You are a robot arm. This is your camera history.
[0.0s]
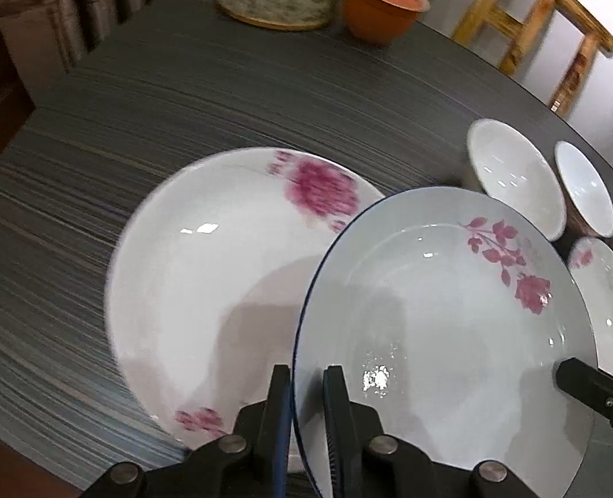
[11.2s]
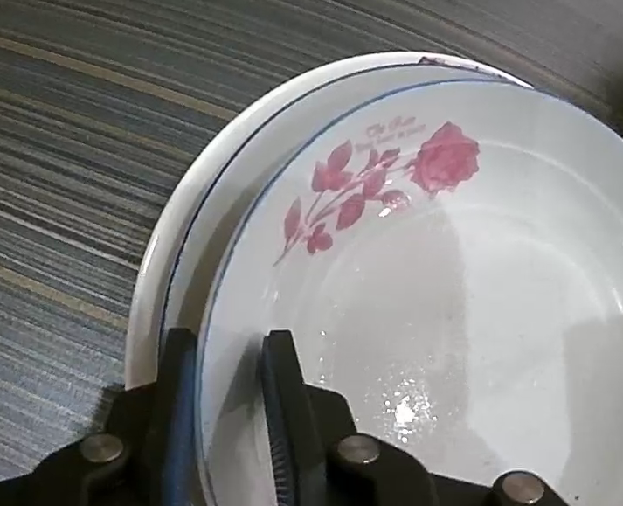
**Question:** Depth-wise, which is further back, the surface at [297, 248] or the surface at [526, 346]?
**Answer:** the surface at [526, 346]

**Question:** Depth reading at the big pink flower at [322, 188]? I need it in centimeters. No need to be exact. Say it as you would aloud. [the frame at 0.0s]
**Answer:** twenty-three centimetres

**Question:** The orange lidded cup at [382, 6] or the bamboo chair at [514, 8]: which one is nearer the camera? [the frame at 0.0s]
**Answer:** the orange lidded cup

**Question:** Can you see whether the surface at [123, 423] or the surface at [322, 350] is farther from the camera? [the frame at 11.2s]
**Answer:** the surface at [322, 350]

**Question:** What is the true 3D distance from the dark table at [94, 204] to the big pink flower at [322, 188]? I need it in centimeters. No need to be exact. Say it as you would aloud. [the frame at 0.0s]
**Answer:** fifteen centimetres

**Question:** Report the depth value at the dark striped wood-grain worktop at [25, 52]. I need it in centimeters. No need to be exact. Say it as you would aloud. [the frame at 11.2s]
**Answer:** seventeen centimetres

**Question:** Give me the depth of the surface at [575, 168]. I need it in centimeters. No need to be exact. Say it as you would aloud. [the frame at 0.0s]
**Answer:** thirty-two centimetres

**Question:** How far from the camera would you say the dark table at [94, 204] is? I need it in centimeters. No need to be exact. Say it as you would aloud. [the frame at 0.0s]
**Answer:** twenty-one centimetres

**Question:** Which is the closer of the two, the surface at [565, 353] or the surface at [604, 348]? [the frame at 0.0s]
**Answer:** the surface at [565, 353]

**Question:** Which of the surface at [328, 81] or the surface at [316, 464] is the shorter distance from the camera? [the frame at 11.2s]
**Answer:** the surface at [316, 464]

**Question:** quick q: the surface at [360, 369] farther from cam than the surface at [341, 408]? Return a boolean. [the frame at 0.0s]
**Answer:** true

